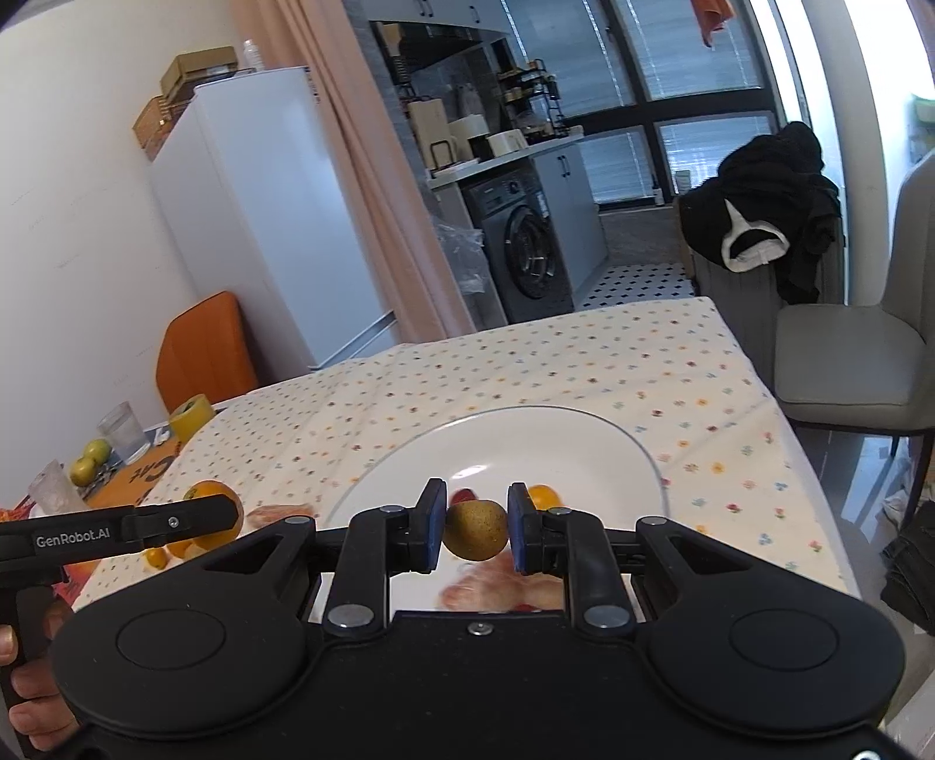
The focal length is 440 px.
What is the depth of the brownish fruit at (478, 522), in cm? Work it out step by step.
Physical span ≈ 1.9 cm
Edge pixels: (467, 560), (485, 499)
Span in the image = √((485 − 467)² + (560 − 499)²) = 64 px
Depth = focal length × physical span / span in the image = 440 × 1.9 / 64 = 13.1 cm
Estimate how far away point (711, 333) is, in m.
0.374
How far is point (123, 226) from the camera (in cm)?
101.4
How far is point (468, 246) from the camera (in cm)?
152.1
